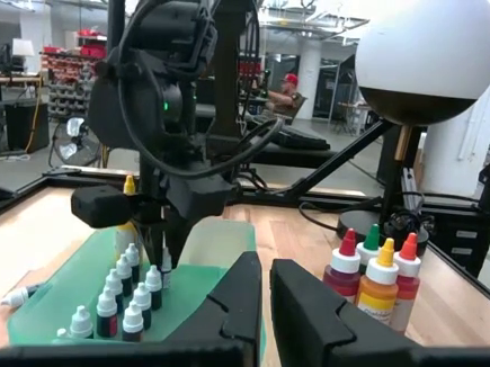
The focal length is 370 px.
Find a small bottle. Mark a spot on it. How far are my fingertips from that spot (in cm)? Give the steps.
Where the fingertips would meet: pixel (270, 270), depth ~ 11.0 cm
Small bottle: pixel (376, 288), depth ~ 35.8 cm
Ahead = object depth - fingertip depth = 35.8 - 11.0 = 24.8 cm
Right of the fingertips ~ 12.8 cm
Down from the fingertips ~ 6.2 cm
Total distance = sqrt(ahead**2 + right**2 + down**2) = sqrt(24.8**2 + 12.8**2 + 6.2**2) = 28.6 cm
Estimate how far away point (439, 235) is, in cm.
116.5
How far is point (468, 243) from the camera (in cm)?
116.6
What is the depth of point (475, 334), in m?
0.501
